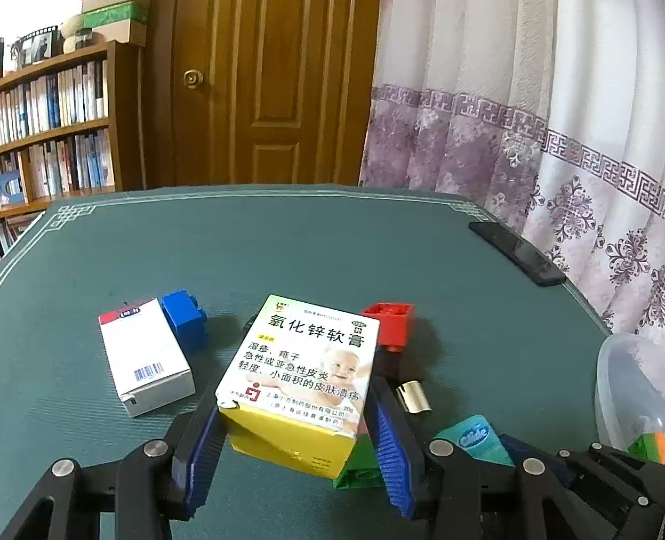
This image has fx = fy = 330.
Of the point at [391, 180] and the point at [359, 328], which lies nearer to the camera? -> The point at [359, 328] sits closer.
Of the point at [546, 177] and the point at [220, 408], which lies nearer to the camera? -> The point at [220, 408] sits closer.
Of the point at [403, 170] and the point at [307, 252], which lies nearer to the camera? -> The point at [307, 252] sits closer.
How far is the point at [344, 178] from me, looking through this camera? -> 1320 mm from the camera.
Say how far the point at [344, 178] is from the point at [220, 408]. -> Roughly 1302 mm in a straight line.
